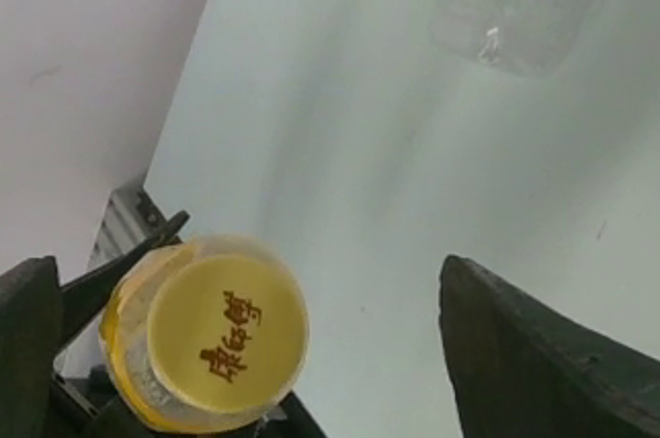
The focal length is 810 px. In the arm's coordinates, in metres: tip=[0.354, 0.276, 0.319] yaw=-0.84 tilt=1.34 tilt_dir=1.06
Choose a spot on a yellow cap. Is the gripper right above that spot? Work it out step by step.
Yellow cap: pixel (226, 328)
Going straight down, the gripper lands at: (250, 271)
Gap right in the picture ≈ -0.006 m
Gap up in the picture ≈ -0.010 m
Picture right, in the arm's axes = (cos(yaw), sin(yaw)) = (cos(-0.84), sin(-0.84)) = (0.667, -0.745)
Picture up, in the arm's axes = (-sin(yaw), cos(yaw)) = (0.745, 0.667)
Move = gap right * picture right + gap up * picture up = -0.006 * (0.667, -0.745) + (-0.010) * (0.745, 0.667) = (-0.011, -0.002) m
Goal = tip + move = (0.354, 0.276) + (-0.011, -0.002) = (0.343, 0.274) m
Length of the move = sqrt((-0.011)^2 + (-0.002)^2) = 0.011 m
Lined up (within 0.02 m)? 0.011 < 0.02, so yes
